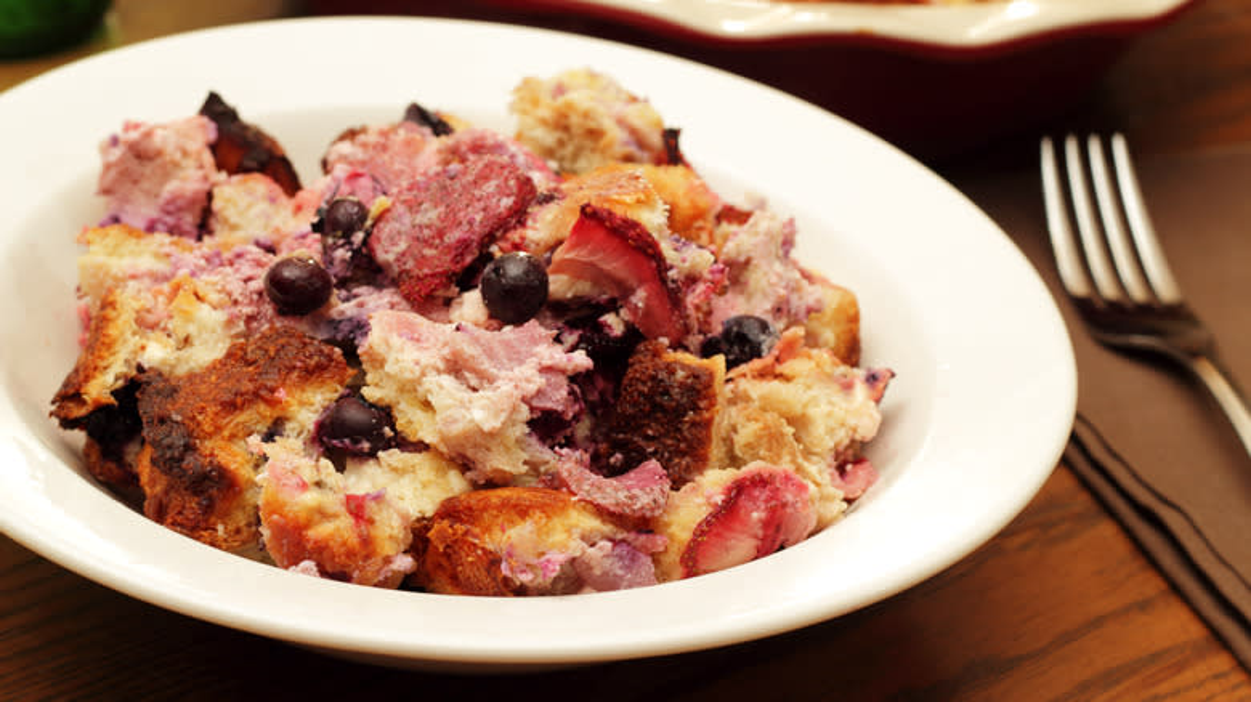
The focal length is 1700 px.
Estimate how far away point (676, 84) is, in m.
0.425
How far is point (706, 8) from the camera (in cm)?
44.7
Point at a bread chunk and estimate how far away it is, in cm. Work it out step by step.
Position in the image: (510, 542)
Endpoints: (414, 548), (626, 536)
Apparent span = sqrt((626 - 414)^2 + (548 - 536)^2) = 212 px
True span ≈ 3.6 cm
Distance from the camera = focal length * true span / apparent span = 1700 * 3.6 / 212 = 28.9 cm
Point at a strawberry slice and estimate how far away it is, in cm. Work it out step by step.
Position in the image: (621, 270)
Endpoints: (574, 225), (685, 329)
Apparent span = sqrt((685 - 574)^2 + (329 - 225)^2) = 152 px
True span ≈ 2.8 cm
Distance from the camera = focal length * true span / apparent span = 1700 * 2.8 / 152 = 31.3 cm
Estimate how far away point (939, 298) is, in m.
0.352
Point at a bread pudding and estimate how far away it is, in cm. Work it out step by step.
Position in the image: (462, 351)
Endpoints: (77, 300), (879, 396)
Apparent span = sqrt((879 - 77)^2 + (396 - 300)^2) = 808 px
True span ≈ 15.0 cm
Distance from the camera = focal length * true span / apparent span = 1700 * 15.0 / 808 = 31.6 cm
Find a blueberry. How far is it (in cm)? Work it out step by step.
Position in the image: (741, 340)
Endpoints: (700, 353), (775, 330)
Apparent span = sqrt((775 - 700)^2 + (353 - 330)^2) = 78 px
True span ≈ 1.5 cm
Distance from the camera = focal length * true span / apparent span = 1700 * 1.5 / 78 = 32.7 cm
